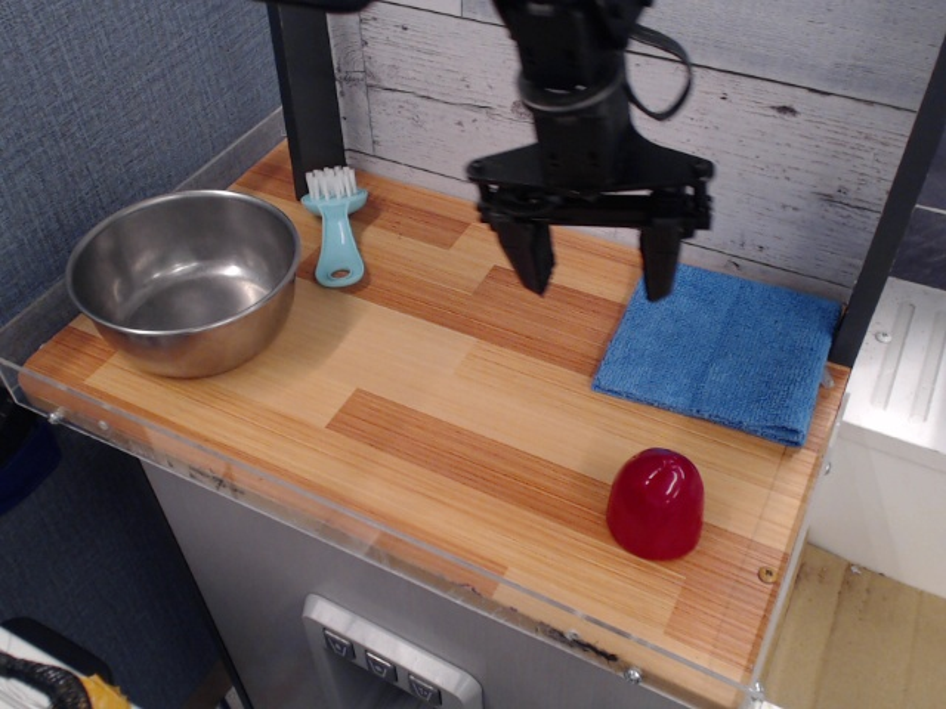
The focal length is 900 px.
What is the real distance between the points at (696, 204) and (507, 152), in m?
0.085
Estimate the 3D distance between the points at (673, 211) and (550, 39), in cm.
9.0
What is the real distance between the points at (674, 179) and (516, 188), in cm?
7.1
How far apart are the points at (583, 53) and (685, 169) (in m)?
0.070
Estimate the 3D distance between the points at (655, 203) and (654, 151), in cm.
2.1
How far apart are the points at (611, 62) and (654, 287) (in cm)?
10.4
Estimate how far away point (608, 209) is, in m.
0.382
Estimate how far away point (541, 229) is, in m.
0.417
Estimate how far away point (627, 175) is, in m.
0.366
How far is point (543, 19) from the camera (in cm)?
31.4
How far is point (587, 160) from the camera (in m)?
0.357
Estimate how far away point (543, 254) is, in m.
0.423
